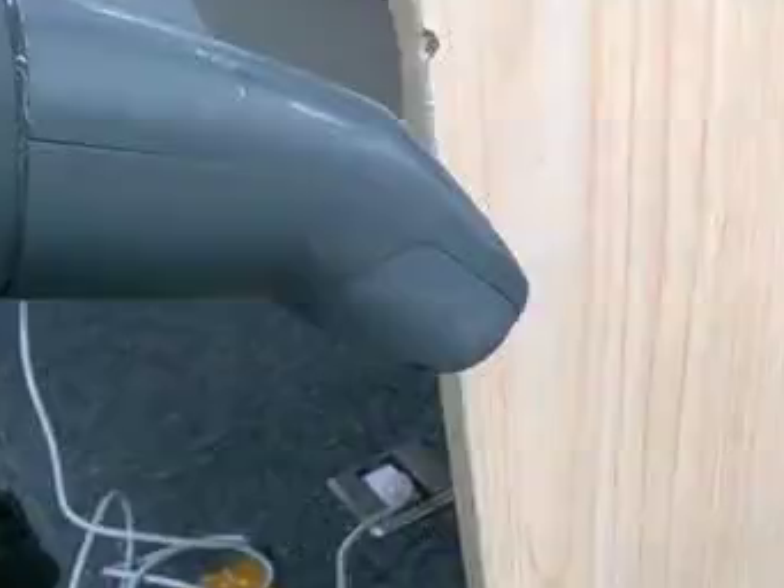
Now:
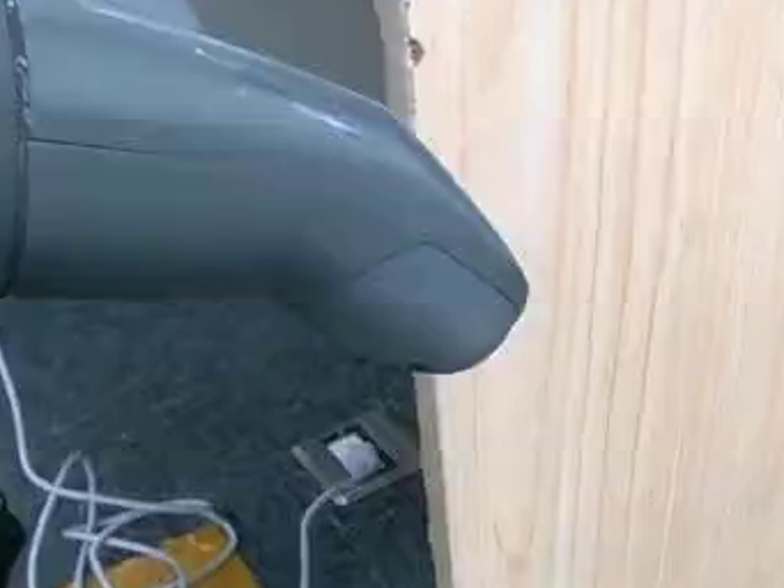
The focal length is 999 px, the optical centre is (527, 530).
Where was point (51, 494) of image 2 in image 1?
[89, 532]
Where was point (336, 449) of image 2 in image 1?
[372, 480]
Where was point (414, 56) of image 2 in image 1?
[430, 48]
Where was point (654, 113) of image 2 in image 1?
[683, 105]
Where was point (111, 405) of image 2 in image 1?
[148, 443]
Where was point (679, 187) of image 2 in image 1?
[712, 183]
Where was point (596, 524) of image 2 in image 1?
[636, 542]
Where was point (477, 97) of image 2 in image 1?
[497, 90]
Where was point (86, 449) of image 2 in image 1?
[123, 487]
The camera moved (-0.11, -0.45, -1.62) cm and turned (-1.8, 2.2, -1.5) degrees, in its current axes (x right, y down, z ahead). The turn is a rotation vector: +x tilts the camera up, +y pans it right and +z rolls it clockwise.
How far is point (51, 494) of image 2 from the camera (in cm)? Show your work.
In image 1: (89, 532)
Lens distortion: small
With the camera's turn undone = (89, 532) rotated by (1.8, -2.2, 1.5) degrees = (43, 488)
Disparity in x = 43 - 51 = -8 px, too small to triangulate
Depth ≈ 108.5 cm
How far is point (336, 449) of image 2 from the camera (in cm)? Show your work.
In image 1: (372, 480)
Lens distortion: small
With the camera's turn undone = (372, 480) rotated by (1.8, -2.2, 1.5) degrees = (334, 443)
Disparity in y = 443 - 449 = -6 px, too small to triangulate
Depth ≈ 115.1 cm
